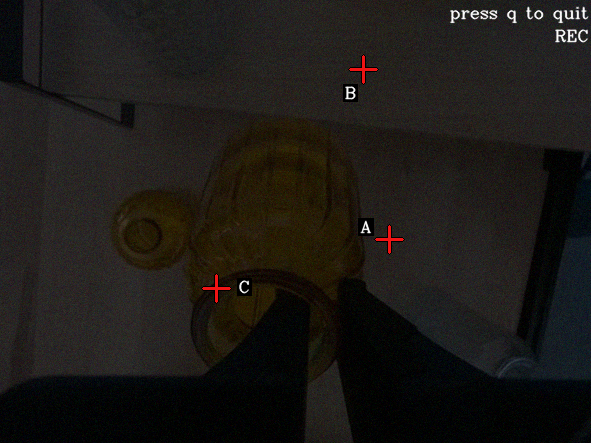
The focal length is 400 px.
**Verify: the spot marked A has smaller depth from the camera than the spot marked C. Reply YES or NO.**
NO

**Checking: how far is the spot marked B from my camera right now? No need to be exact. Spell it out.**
twenty-two centimetres

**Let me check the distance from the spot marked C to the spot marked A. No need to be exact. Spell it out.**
thirty-one centimetres

